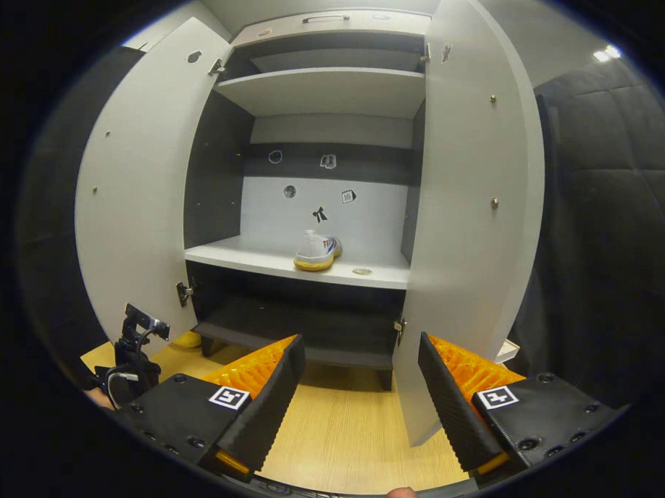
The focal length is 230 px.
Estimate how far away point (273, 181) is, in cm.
62.5
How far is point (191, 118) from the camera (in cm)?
30.5
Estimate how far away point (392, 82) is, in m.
0.370
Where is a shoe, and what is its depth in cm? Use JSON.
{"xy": [321, 249], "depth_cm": 39.9}
